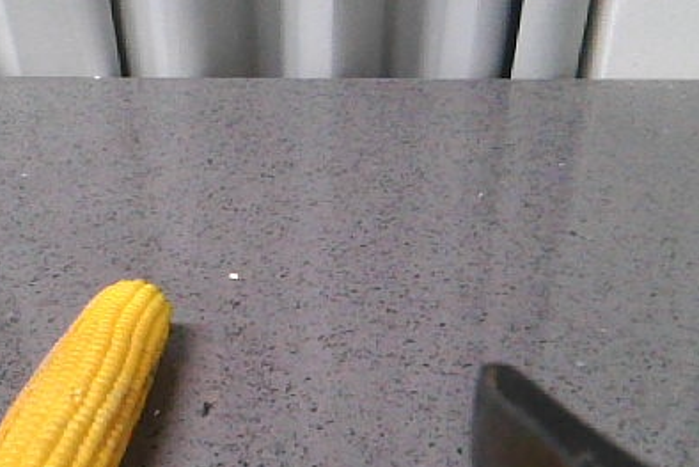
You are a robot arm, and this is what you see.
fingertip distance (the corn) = 9.0 inches.
